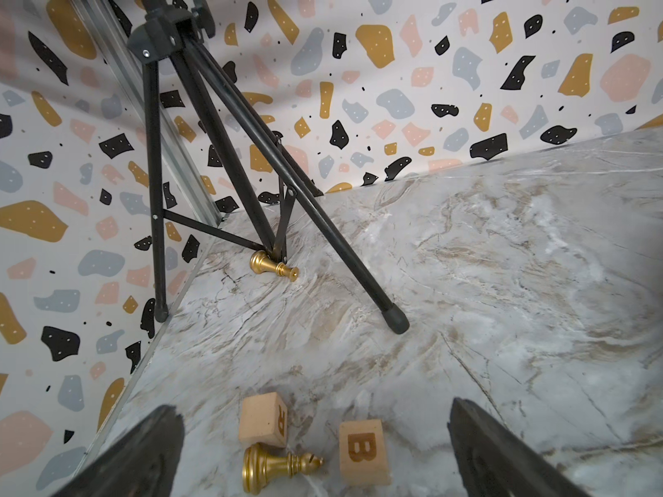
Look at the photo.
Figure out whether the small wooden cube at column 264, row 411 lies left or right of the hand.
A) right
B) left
B
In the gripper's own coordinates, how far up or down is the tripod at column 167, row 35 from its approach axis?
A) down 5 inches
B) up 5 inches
B
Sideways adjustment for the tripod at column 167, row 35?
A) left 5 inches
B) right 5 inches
A
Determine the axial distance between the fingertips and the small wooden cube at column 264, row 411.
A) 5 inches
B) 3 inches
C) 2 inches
B
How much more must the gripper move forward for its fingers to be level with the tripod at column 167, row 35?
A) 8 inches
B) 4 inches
A
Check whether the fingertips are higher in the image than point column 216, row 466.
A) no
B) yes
B
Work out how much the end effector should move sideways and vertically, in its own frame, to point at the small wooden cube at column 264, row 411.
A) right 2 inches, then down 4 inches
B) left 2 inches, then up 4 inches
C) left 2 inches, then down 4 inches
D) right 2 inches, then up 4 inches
C
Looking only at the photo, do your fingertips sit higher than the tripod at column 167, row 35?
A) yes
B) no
B
